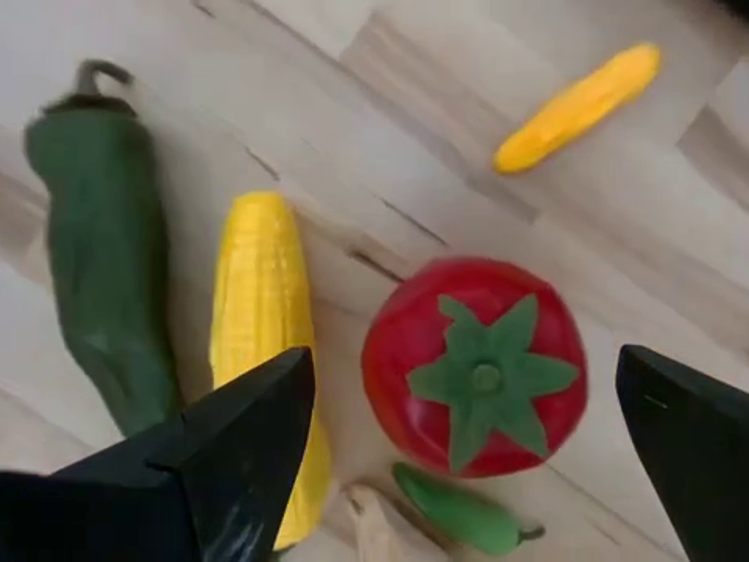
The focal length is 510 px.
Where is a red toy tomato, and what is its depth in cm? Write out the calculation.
Pixel: (473, 361)
Edge pixels: (365, 376), (584, 356)
Size in the image = sqrt((584 - 365)**2 + (376 - 356)**2) = 220 px
Physical size ~ 6.1 cm
Distance from the camera = focal length * physical size / size in the image = 510 * 6.1 / 220 = 14.1 cm
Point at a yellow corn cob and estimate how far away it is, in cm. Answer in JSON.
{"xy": [262, 320], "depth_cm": 16.3}
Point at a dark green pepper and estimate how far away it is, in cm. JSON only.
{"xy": [89, 147], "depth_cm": 15.6}
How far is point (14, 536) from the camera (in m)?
0.04
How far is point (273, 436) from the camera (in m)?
0.08
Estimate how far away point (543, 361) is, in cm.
13.1
